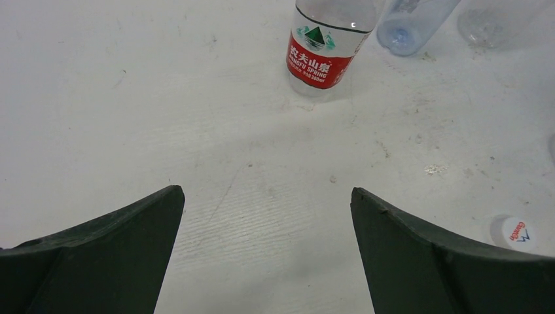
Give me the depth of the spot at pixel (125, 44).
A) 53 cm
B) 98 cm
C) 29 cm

C

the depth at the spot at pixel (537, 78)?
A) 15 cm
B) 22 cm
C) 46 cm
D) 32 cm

D

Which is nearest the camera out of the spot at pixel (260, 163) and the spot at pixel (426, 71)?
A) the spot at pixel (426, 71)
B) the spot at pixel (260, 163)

B

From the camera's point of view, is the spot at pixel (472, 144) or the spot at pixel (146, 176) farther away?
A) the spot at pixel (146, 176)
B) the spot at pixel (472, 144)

B

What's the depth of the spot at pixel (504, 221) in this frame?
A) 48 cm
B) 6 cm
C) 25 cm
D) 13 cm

C

